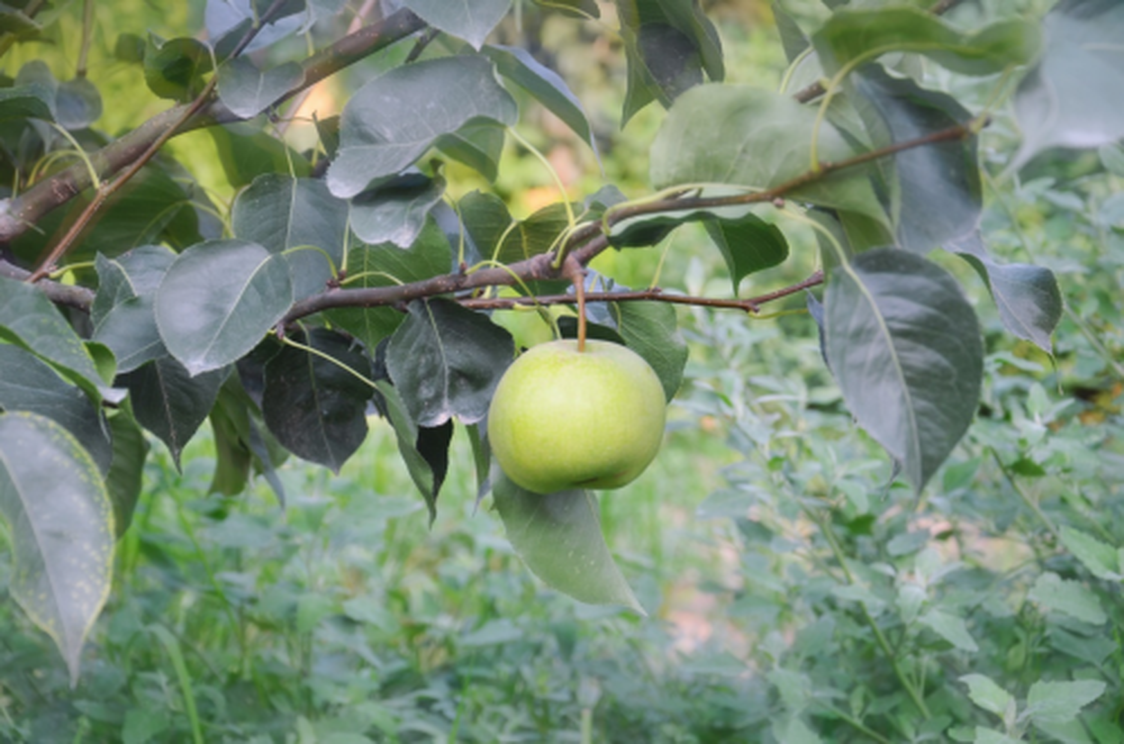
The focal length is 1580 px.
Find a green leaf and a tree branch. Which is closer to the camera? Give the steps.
Green leaf: at (904, 356), depth ≈ 55.8 cm
Tree branch: at (641, 295), depth ≈ 67.8 cm
Compare the depths: 55.8 < 67.8
Closer to the camera: green leaf
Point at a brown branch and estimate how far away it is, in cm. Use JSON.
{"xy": [592, 241], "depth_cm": 65.9}
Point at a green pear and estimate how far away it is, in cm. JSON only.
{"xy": [576, 416], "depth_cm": 61.9}
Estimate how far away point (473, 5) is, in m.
0.645
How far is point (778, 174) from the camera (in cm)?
58.3
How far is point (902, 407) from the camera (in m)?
0.553
